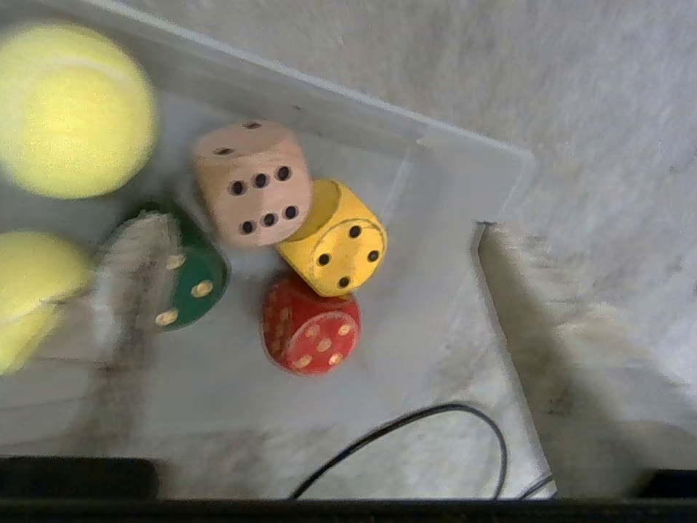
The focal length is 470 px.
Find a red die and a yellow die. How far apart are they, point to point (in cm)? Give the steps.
Red die: pixel (311, 330), depth: about 25.9 cm
Yellow die: pixel (338, 242), depth: about 23.4 cm
Difference across the image: about 4.9 cm
Depth difference = 25.9 - 23.4 = 2.5 cm
Distance = sqrt(difference across the image^2 + depth difference^2) = sqrt(4.9^2 + 2.5^2) = 5.5 cm
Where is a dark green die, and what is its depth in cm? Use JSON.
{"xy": [194, 280], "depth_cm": 21.2}
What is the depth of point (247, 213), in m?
0.208
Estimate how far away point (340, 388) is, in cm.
34.4
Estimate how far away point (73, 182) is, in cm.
17.4
